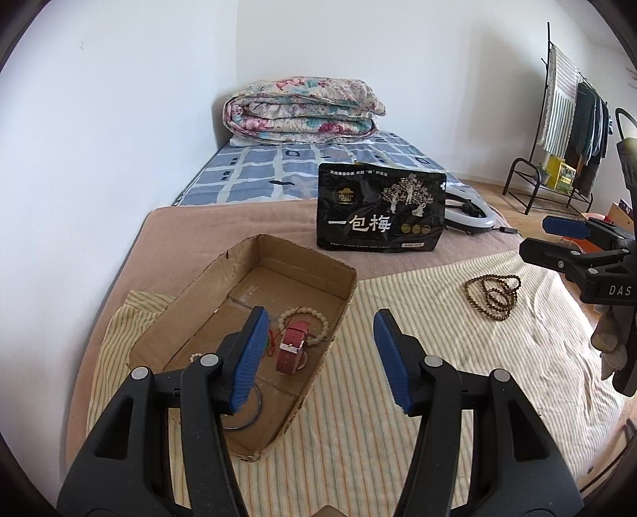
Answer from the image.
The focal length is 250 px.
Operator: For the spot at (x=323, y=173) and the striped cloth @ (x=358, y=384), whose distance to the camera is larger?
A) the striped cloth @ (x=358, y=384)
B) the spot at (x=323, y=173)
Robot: B
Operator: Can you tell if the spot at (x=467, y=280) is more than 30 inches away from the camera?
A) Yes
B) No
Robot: B
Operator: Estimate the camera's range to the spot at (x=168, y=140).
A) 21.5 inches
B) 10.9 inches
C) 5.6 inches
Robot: A
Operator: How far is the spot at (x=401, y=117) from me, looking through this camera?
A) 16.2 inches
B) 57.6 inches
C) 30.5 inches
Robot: B
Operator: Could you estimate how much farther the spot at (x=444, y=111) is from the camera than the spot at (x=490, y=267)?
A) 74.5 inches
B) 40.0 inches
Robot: B
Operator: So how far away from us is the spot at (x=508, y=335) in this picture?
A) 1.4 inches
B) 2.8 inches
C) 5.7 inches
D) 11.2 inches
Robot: D
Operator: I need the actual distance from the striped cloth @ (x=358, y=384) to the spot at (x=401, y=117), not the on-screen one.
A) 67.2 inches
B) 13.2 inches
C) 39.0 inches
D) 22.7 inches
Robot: A
